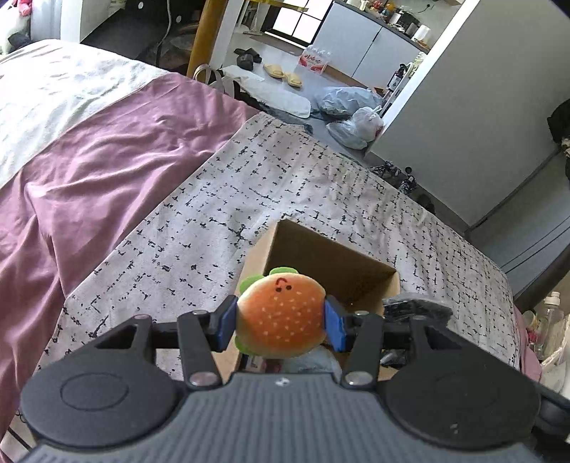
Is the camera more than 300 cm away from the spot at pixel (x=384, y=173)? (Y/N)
N

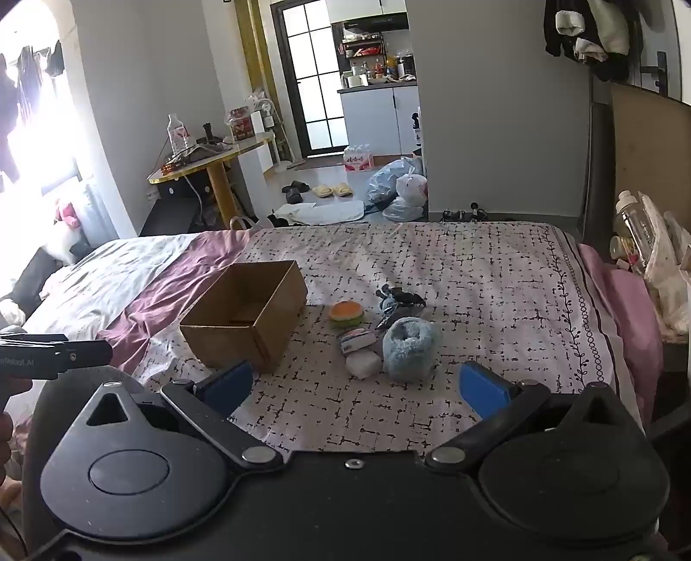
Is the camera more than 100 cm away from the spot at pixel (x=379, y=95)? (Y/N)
Y

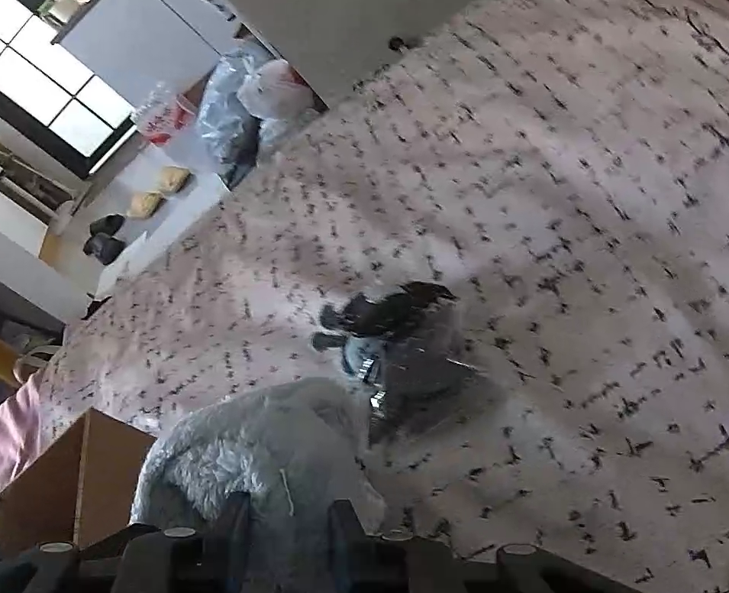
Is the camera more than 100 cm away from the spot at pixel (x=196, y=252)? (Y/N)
N

